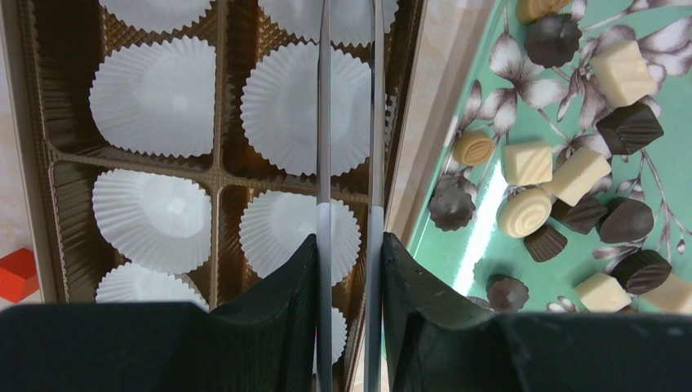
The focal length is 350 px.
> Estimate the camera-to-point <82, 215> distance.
8.9 inches.
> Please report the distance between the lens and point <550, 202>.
9.2 inches.
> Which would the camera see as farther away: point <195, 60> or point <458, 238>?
Point <458, 238>.
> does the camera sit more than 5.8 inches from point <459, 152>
Yes.
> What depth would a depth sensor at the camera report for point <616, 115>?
8.7 inches.
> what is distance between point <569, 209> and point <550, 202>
0.5 inches.
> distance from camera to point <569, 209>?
9.2 inches.
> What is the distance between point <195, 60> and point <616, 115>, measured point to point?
10.2 inches.
